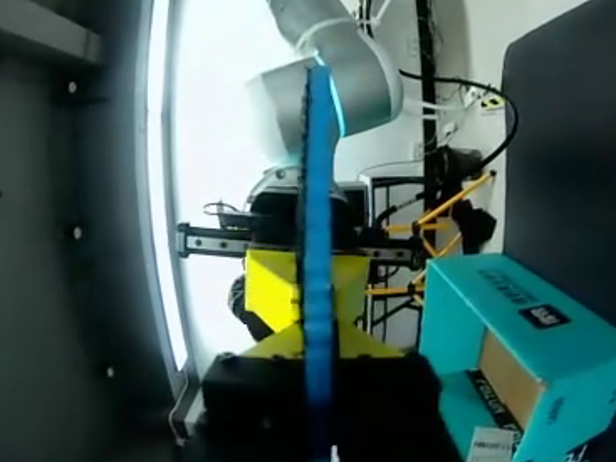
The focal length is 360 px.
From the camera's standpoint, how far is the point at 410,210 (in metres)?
3.10

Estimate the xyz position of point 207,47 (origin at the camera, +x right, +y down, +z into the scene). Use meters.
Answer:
(-0.943, -1.656, 2.842)

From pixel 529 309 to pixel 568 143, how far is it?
24.0 centimetres

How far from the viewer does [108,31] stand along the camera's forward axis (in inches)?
101.53

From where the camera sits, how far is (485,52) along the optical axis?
1852 millimetres

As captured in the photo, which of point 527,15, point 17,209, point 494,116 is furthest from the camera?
point 17,209

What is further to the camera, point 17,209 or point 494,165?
point 17,209

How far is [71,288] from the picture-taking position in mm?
2831

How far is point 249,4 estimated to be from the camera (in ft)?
8.90

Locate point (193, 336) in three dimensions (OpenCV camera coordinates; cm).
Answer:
(-124.6, 117.7, 362.7)

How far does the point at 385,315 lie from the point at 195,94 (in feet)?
8.56

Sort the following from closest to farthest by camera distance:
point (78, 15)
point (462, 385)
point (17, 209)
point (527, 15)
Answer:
point (462, 385) → point (527, 15) → point (17, 209) → point (78, 15)

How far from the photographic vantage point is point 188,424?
10.370 ft

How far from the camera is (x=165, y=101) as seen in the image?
2.98 metres

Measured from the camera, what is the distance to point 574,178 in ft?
1.26

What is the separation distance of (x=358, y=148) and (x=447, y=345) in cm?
252.6

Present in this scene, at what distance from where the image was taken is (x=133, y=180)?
9.644 ft

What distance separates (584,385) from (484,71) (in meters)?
2.24

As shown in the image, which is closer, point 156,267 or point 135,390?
point 156,267

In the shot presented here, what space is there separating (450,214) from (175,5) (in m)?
3.09

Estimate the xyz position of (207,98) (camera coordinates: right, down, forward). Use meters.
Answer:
(-0.924, -1.185, 2.958)

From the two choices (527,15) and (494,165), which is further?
(494,165)

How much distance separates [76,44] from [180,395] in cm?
365.8
